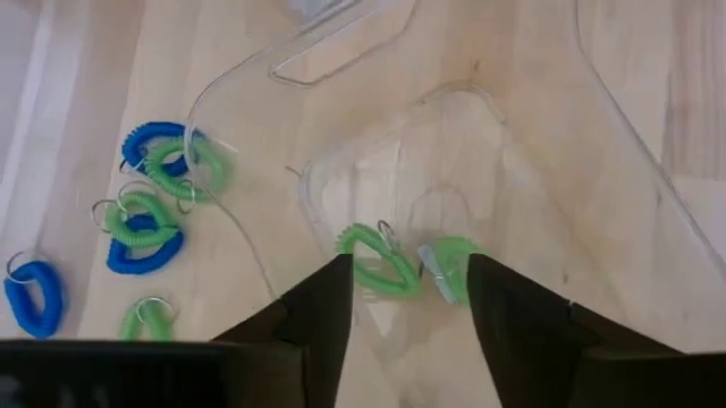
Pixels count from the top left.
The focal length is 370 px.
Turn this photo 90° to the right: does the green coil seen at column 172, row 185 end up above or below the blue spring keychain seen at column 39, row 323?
Below
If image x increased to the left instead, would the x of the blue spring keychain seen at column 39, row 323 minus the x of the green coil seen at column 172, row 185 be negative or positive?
Positive
